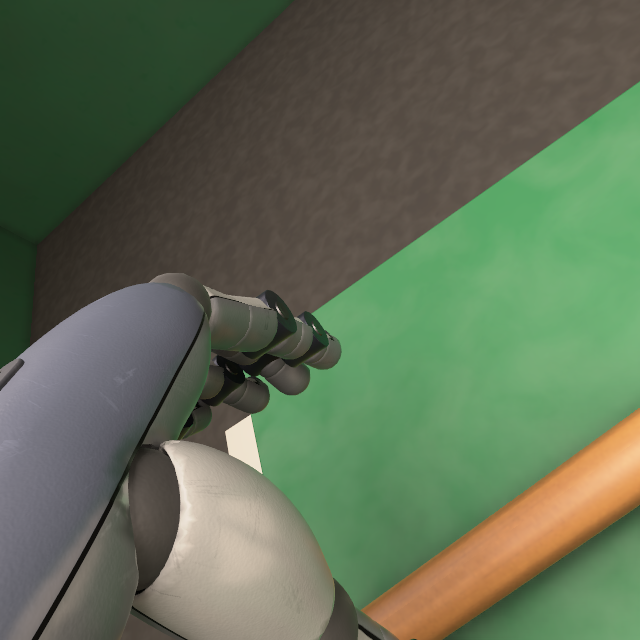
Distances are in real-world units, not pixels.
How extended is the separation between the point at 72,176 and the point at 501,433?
2510mm

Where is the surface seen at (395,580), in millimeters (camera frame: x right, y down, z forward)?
(36, 123, 288)

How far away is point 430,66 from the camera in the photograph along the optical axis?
1570 millimetres

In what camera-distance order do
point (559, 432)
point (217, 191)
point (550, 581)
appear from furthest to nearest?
point (217, 191)
point (559, 432)
point (550, 581)

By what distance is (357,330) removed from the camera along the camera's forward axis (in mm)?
365

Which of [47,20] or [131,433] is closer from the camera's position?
[131,433]

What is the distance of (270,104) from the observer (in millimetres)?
1969

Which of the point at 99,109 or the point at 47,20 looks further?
the point at 99,109

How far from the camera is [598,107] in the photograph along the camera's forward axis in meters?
1.21

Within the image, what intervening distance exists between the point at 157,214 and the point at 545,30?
4.397ft

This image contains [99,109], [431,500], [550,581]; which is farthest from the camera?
[99,109]

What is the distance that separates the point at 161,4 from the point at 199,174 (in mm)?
585

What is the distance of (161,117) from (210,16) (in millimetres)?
429

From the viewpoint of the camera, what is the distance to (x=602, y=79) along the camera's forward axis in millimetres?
1234

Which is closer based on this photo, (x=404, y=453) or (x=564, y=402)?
(x=564, y=402)

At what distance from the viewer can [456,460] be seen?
0.963 ft

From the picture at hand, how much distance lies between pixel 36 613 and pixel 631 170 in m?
0.31

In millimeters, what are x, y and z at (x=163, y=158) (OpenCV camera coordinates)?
(-582, -601, 2273)

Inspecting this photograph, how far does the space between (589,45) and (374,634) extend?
1440 mm

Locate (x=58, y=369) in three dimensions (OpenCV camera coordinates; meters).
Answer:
(-0.043, 0.008, 0.100)

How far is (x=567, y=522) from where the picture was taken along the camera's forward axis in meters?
0.23

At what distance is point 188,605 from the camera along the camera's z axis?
0.309 ft

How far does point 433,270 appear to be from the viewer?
34.8cm
